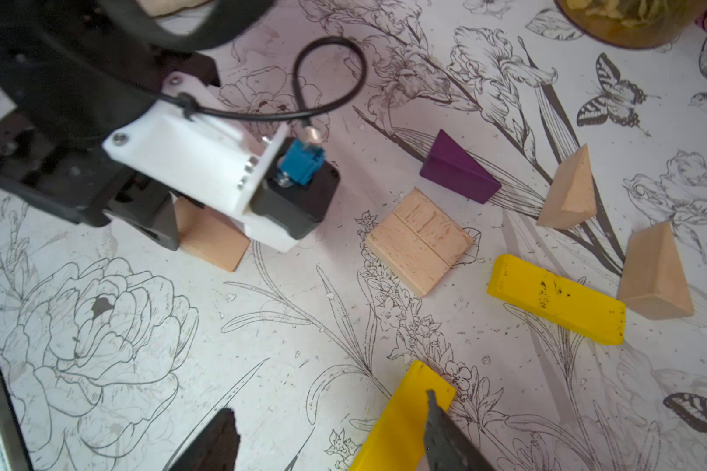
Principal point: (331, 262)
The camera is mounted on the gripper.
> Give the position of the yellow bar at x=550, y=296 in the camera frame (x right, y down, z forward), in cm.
(16.1, 2.7, 21.5)
